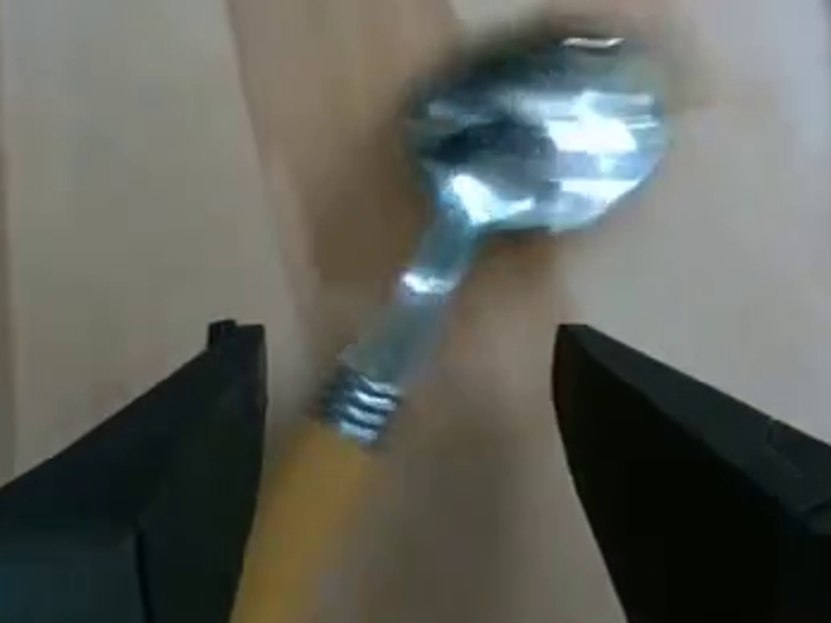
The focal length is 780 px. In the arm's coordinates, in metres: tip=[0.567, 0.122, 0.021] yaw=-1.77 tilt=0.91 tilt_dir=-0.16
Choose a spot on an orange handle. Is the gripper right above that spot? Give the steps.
Orange handle: at (306, 490)
Going straight down, the gripper lands at: (426, 392)
Offset right in the image ≈ -0.017 m
Offset up in the image ≈ -0.015 m
Image right, in the arm's axes = (cos(yaw), sin(yaw)) = (cos(-1.77), sin(-1.77)) = (-0.198, -0.980)
Image up, in the arm's axes = (-sin(yaw), cos(yaw)) = (0.980, -0.198)
Move = offset right × image right + offset up × image up = -0.017 × (-0.198, -0.980) + (-0.015) × (0.980, -0.198) = (-0.011, 0.020) m
Target = tip + move = (0.567, 0.122) + (-0.011, 0.020) = (0.556, 0.142) m
Length of the move = √((-0.011)² + 0.020²) = 0.023 m
Lined up (within 0.02 m)? 0.023 ≥ 0.02, so no
